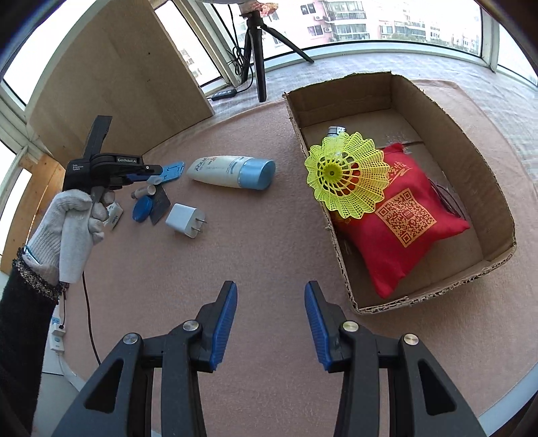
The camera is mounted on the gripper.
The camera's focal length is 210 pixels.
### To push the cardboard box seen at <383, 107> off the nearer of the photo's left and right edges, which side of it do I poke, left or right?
Left

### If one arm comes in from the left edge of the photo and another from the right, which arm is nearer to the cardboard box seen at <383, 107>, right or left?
Right

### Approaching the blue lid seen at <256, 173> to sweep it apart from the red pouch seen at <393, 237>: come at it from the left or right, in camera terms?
Right

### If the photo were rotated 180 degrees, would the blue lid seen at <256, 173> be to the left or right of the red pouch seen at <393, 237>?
Right

